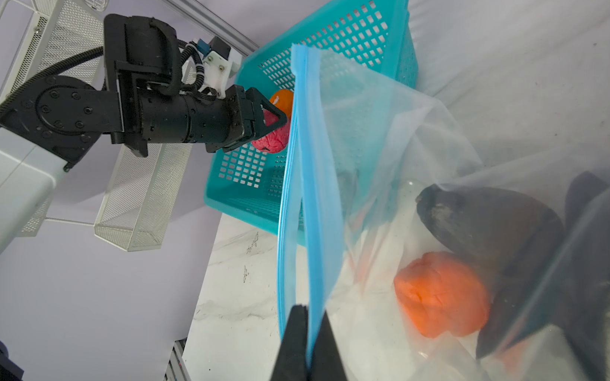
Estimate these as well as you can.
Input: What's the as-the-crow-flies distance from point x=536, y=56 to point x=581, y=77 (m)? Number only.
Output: 0.039
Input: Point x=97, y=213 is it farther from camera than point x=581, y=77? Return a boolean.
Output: True
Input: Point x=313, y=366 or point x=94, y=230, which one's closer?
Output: point x=313, y=366
